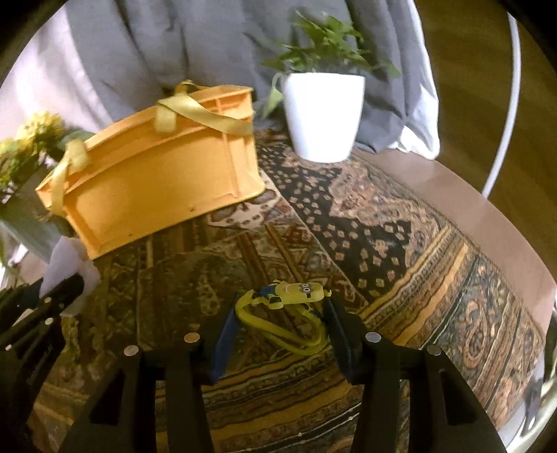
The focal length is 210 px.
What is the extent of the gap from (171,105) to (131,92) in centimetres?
25.2

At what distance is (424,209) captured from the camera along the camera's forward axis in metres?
0.250

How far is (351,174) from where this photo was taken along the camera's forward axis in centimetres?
31.6

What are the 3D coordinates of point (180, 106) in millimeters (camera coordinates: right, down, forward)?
(-92, -121, 153)

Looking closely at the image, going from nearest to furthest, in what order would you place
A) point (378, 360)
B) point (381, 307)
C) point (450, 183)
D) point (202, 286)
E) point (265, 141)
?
point (378, 360) < point (381, 307) < point (202, 286) < point (450, 183) < point (265, 141)

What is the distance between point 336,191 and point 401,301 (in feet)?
0.562

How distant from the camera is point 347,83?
23.6 cm

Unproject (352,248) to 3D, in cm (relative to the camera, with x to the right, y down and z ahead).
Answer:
(7.3, 0.9, 21.4)

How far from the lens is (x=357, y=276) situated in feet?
0.626

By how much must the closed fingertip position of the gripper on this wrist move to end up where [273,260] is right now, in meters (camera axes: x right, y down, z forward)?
(-0.009, -0.016, 0.083)

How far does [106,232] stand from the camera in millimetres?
217

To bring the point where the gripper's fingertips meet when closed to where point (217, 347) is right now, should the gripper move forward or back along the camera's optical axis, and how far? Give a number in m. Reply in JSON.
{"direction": "back", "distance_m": 0.056}

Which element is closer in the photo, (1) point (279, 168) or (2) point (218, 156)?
(2) point (218, 156)

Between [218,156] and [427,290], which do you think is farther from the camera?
[218,156]

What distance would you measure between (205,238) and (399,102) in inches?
15.74

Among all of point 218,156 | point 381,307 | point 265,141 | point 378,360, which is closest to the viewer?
point 378,360

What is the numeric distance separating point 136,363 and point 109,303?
19.2 cm

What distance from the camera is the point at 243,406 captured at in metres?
0.119

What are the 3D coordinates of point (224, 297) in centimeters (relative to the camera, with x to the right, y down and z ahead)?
(-5.2, 5.3, 18.6)

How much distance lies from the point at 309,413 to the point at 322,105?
0.354m

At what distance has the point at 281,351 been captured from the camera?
0.149 m

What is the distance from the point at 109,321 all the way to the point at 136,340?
0.050m

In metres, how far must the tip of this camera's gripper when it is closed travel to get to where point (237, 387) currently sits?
0.081

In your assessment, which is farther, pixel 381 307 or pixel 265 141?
pixel 265 141

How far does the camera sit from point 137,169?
0.617ft

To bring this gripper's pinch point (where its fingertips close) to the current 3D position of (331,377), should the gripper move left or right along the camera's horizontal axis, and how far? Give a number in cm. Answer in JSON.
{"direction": "right", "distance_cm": 3.5}

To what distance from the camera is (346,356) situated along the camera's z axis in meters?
0.070
